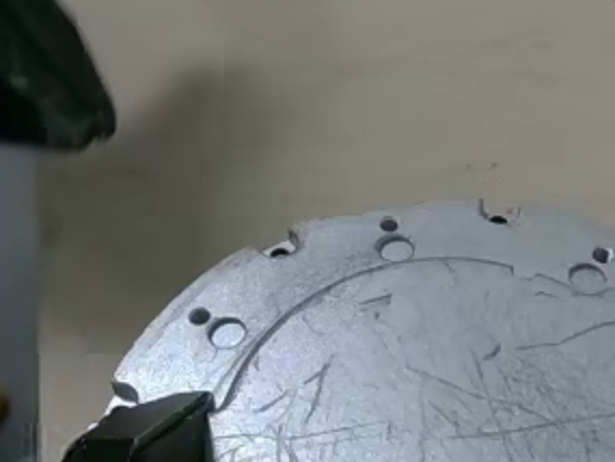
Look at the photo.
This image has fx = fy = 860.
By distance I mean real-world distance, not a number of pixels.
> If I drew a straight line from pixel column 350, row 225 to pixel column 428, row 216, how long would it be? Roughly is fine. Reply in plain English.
Best guess: 1 centimetre.
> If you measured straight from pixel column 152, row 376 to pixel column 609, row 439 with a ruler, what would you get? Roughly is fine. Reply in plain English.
Roughly 5 centimetres.
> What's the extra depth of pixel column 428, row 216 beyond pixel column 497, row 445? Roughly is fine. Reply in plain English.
I'd say 3 centimetres.
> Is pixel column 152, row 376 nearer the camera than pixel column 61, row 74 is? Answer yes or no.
yes
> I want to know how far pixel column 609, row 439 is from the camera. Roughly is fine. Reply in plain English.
About 9 centimetres.
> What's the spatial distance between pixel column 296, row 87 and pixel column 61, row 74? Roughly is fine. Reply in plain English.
8 centimetres or so.
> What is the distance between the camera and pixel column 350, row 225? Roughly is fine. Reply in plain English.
The depth is 12 centimetres.
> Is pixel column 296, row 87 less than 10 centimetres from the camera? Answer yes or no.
no
